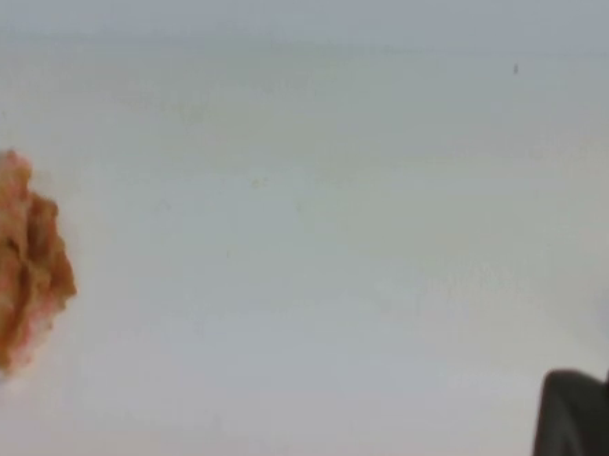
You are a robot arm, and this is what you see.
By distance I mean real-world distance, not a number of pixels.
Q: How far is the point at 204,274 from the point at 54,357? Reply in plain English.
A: The straight-line distance between the point at 204,274 and the point at 54,357 is 7.7 centimetres.
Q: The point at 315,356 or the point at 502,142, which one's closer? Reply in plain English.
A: Of the two, the point at 502,142 and the point at 315,356, the one nearest the camera is the point at 315,356.
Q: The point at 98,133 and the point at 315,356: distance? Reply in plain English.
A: Taking depth into account, the point at 98,133 and the point at 315,356 are 19.2 centimetres apart.
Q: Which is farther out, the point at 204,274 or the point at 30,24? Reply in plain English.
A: Between the point at 204,274 and the point at 30,24, the object deeper in the scene is the point at 30,24.
